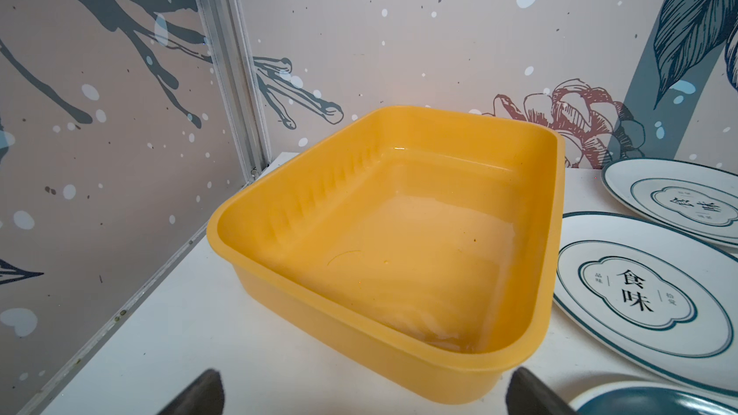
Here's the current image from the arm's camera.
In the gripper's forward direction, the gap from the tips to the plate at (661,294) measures 127 millimeters.
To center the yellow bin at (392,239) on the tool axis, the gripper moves 34 millimeters to the right and 74 millimeters down.
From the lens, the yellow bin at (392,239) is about 308 millimeters away.
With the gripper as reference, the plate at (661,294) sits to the right.
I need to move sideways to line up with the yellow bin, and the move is 34 millimeters to the right.
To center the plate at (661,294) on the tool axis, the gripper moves 251 millimeters to the right and 81 millimeters down.
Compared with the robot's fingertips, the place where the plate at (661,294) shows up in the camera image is higher.
